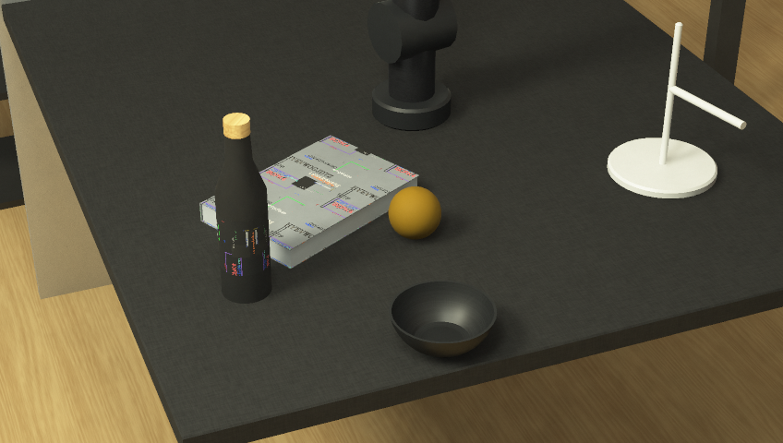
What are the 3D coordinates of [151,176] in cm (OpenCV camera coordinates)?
(-32.3, -6.0, 196.9)

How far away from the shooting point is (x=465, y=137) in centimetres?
206.2

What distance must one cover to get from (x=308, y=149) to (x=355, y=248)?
0.215 metres

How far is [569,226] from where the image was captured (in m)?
1.867

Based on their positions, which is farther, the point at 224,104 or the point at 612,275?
the point at 224,104

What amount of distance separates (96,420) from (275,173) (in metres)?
0.760

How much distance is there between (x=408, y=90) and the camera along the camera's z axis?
2.067m

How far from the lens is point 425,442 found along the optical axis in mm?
2423

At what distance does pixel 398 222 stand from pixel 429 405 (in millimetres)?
766

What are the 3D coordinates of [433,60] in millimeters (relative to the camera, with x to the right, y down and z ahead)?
(59, -228, 2063)

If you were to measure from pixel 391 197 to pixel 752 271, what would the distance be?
46.3cm

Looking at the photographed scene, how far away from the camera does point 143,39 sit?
91.80 inches

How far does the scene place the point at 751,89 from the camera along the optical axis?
11.481ft

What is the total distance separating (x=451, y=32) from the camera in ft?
6.683

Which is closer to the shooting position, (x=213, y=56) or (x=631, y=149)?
(x=631, y=149)

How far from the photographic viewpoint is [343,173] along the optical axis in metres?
1.924

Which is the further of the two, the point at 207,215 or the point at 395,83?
the point at 395,83

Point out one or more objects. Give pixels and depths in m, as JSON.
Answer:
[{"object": "book", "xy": [322, 197], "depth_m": 1.872}]
